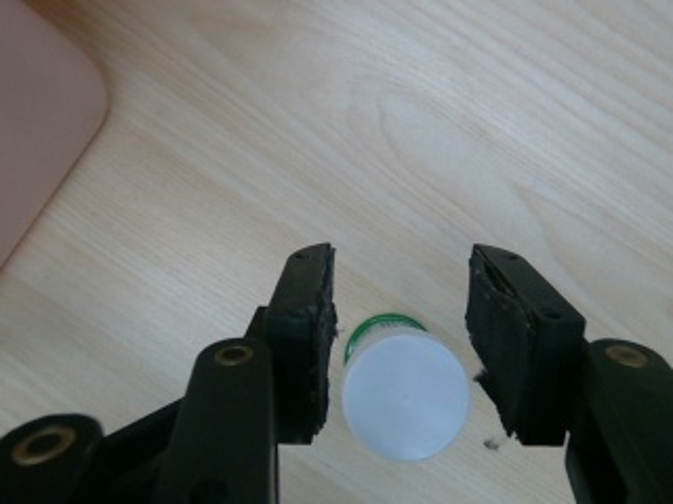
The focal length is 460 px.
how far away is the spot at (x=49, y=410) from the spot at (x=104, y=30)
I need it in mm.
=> About 165 mm
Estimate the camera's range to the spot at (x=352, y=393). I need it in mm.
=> About 137 mm
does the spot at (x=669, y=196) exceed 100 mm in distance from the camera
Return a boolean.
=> True
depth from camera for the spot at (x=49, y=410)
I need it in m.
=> About 0.200 m
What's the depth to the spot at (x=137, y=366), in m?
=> About 0.199 m
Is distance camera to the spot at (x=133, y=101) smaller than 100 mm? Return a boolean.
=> False
